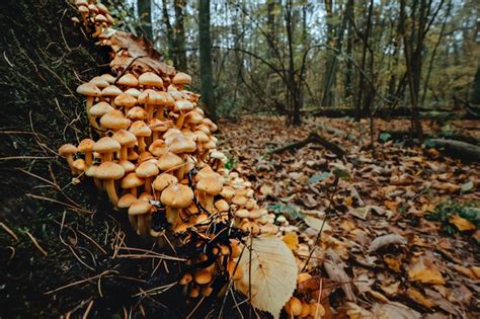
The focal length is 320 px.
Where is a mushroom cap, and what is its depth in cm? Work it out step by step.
Position in the image: (177, 195)
Edges: (160, 196), (192, 195)
Span in pixels = √((192 − 160)² + (196 − 195)²) = 32 px
Physical span ≈ 3.7 cm
Distance = focal length × physical span / span in pixels = 320 × 3.7 / 32 = 37.0 cm
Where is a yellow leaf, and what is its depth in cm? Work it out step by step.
Position in the image: (425, 272)
Edges: (411, 267), (444, 280)
Span in pixels = √((444 − 411)² + (280 − 267)²) = 35 px
Physical span ≈ 6.3 cm
Distance = focal length × physical span / span in pixels = 320 × 6.3 / 35 = 57.6 cm
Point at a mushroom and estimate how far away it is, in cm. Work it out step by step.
Position in the image: (90, 98)
Edges: (87, 83), (93, 127)
Span in pixels = √((93 − 87)² + (127 − 83)²) = 44 px
Physical span ≈ 5.6 cm
Distance = focal length × physical span / span in pixels = 320 × 5.6 / 44 = 40.7 cm
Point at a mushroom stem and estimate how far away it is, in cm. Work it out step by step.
Position in the image: (88, 112)
Edges: (88, 96), (95, 129)
Span in pixels = √((95 − 88)² + (129 − 96)²) = 34 px
Physical span ≈ 4.5 cm
Distance = focal length × physical span / span in pixels = 320 × 4.5 / 34 = 42.4 cm
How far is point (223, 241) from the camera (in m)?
0.37
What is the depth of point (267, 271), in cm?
38.4
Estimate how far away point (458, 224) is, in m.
0.73
